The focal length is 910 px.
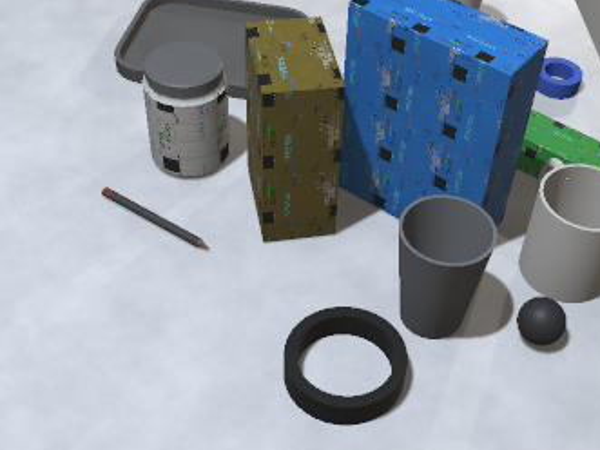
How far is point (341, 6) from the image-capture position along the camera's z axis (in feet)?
3.566

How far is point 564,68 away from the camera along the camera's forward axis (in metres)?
0.989

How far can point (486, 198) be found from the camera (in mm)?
760

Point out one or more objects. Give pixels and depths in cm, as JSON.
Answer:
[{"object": "box", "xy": [434, 98], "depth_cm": 72.5}, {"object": "jar", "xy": [187, 107], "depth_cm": 80.7}, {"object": "pen", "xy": [153, 218], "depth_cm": 82.1}]

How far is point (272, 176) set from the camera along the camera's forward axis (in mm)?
758

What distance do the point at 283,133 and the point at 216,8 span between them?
0.392 meters

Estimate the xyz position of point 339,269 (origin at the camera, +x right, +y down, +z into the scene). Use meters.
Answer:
(0.035, 0.039, 0.793)

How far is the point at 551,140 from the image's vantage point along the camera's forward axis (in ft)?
2.825

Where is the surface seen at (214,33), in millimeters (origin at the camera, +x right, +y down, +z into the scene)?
(-95, -214, 1033)

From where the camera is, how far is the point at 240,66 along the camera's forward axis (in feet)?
3.254

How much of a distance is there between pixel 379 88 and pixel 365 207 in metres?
0.133

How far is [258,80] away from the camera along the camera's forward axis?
2.328 feet

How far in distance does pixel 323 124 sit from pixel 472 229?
0.145m

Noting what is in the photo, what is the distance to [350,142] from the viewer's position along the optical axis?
819 mm

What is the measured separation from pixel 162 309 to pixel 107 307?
1.73 inches
